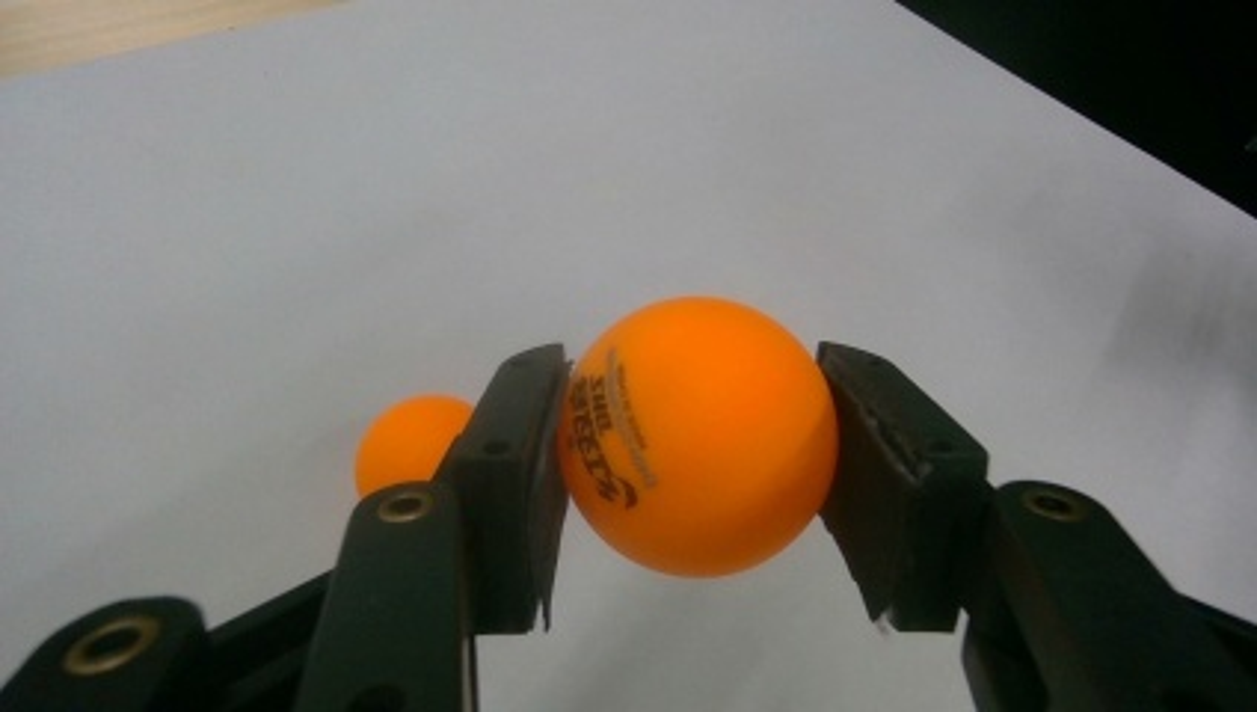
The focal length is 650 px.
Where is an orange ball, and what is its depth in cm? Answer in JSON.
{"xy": [701, 419], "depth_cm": 6.9}
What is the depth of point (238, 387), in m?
0.200
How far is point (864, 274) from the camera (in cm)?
29.0
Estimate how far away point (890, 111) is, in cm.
37.4
